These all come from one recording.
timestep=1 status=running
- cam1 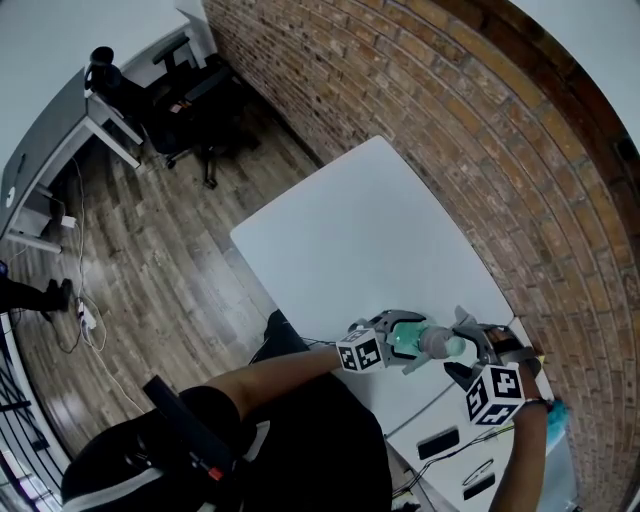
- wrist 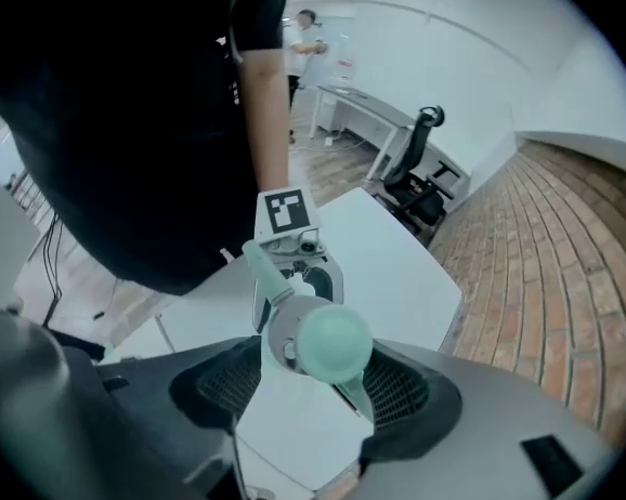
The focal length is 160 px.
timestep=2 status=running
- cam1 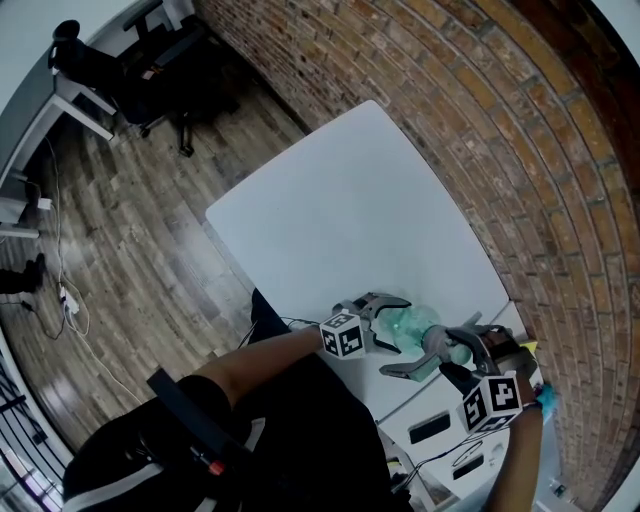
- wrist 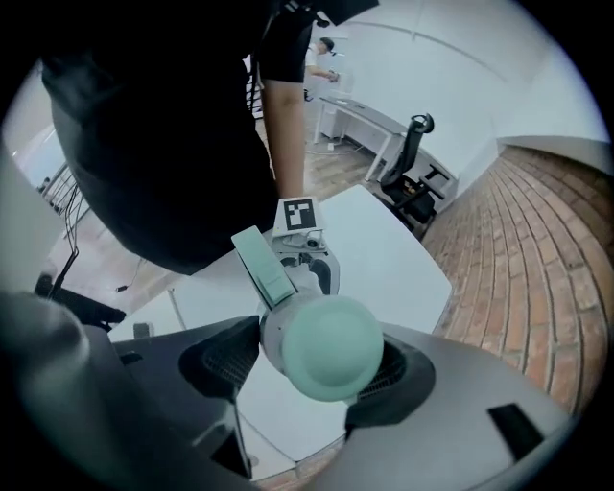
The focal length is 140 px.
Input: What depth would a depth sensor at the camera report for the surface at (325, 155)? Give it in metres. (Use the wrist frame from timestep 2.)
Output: 1.95 m
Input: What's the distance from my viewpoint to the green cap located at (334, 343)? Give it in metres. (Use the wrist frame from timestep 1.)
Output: 0.07 m
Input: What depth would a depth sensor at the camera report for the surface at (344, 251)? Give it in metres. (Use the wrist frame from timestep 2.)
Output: 0.43 m
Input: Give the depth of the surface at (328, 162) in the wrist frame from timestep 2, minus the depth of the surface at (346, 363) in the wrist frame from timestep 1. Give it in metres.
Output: 1.81 m
